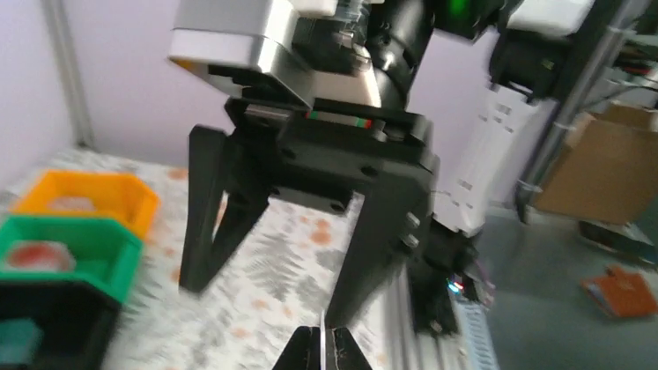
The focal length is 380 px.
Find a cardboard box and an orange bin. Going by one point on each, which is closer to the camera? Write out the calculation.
Cardboard box: pixel (617, 165), depth ≈ 80.1 cm
Orange bin: pixel (115, 196), depth ≈ 66.5 cm
Comparison: 66.5 < 80.1
Closer to the camera: orange bin
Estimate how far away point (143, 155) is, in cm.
90.6
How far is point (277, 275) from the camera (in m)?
0.623
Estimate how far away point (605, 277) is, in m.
0.680
